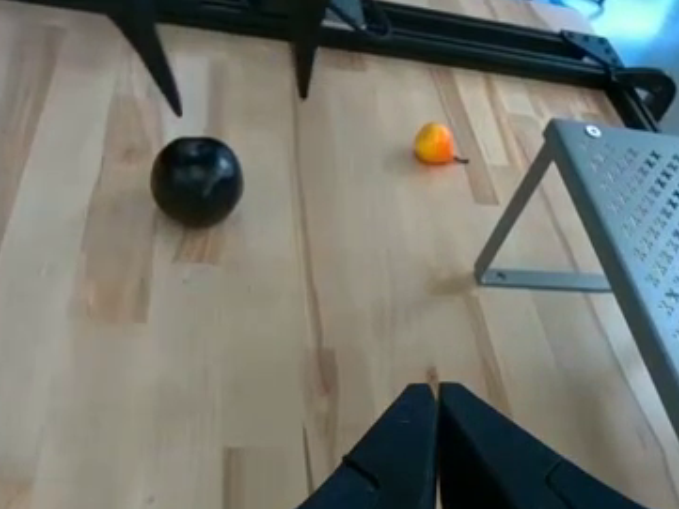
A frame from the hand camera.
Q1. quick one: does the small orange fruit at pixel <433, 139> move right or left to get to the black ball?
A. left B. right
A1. A.

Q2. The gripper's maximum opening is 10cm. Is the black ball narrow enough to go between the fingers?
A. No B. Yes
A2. B.

